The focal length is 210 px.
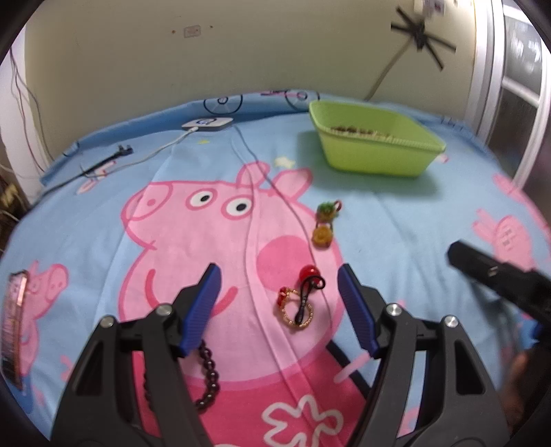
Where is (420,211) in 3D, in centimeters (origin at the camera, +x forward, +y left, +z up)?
(18.6, -14.9, 0.7)

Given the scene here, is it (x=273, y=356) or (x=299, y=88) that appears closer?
(x=273, y=356)

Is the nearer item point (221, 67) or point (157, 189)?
point (157, 189)

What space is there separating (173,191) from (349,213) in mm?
188

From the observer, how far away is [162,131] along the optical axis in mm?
366

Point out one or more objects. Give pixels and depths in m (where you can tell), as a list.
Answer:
- green basket [375, 151]: 0.198 m
- white charger box [206, 122]: 0.352 m
- dark bead bracelet [208, 374]
- gold bead bracelet [297, 309]
- red-bead hair tie [312, 276]
- black plug [116, 152]: 0.310 m

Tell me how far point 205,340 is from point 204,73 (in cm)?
43.5

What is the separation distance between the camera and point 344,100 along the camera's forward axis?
1.229 ft

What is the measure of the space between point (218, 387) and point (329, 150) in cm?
23.5

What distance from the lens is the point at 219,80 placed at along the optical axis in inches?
13.62

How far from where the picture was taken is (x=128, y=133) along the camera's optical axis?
13.97 inches

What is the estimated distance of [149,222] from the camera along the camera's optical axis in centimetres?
18.3

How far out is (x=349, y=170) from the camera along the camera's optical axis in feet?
0.77

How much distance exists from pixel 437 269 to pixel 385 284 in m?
0.06

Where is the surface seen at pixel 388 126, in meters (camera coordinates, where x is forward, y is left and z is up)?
(0.310, -0.192, 0.160)

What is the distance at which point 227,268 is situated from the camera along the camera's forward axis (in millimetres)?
149

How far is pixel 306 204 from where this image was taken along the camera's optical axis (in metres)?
0.20

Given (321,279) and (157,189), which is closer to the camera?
(321,279)
